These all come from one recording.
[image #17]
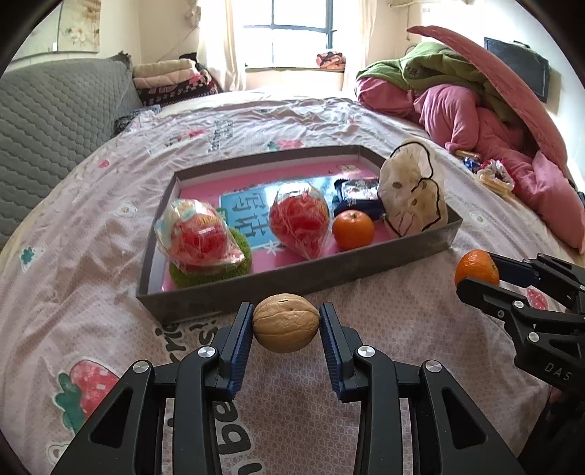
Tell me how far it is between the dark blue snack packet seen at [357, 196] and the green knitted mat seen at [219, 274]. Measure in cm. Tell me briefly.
About 15.6 centimeters.
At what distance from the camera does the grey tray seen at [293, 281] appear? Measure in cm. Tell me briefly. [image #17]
Approximately 15.8 centimeters.
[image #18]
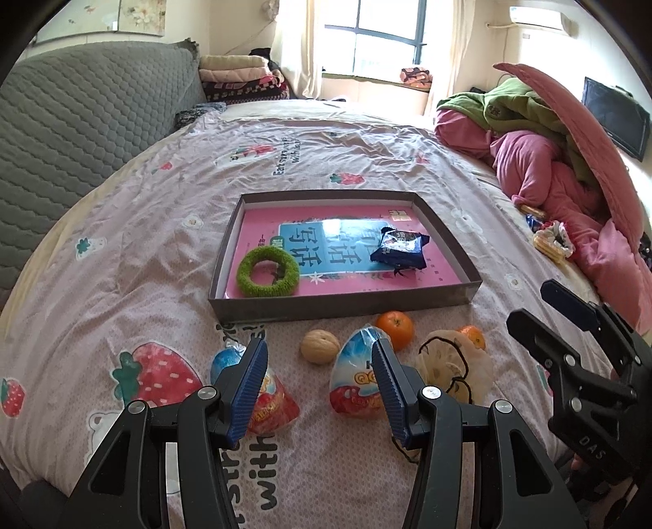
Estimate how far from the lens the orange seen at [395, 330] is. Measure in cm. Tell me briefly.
The camera is 21.8 centimeters from the orange seen at [395, 330].
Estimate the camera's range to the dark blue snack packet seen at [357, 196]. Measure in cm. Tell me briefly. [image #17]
Maybe 22.3 centimeters.
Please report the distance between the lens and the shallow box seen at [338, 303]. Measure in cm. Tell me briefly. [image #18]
It's 24.4 centimeters away.
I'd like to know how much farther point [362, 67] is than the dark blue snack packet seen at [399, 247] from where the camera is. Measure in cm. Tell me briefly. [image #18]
About 216.4 centimeters further away.
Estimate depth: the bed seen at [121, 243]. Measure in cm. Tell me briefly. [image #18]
Somewhere near 31.7 centimeters.
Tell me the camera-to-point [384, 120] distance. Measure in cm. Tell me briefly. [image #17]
That's 54.5 centimeters.
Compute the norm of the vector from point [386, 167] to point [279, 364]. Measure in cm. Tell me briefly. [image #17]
Roughly 19.2 centimeters in a straight line.
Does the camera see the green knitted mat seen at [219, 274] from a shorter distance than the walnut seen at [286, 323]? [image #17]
no
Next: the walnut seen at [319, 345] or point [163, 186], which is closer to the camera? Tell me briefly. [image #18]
Pretty sure it's the walnut seen at [319, 345].
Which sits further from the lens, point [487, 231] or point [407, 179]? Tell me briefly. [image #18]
That would be point [407, 179].
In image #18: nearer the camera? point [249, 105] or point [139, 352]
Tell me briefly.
Point [139, 352] sits closer.
